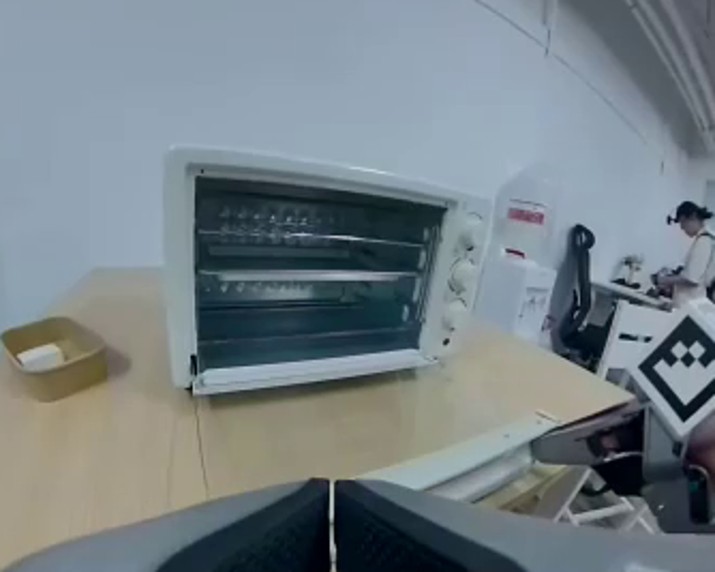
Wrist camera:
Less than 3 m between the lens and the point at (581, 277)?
Yes.
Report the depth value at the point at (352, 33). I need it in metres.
1.130 m.
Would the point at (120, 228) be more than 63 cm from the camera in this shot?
Yes.
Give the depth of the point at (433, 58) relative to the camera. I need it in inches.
51.9 in.
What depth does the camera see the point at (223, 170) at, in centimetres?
28.5 cm.
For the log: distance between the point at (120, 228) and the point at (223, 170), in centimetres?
90.7 cm.
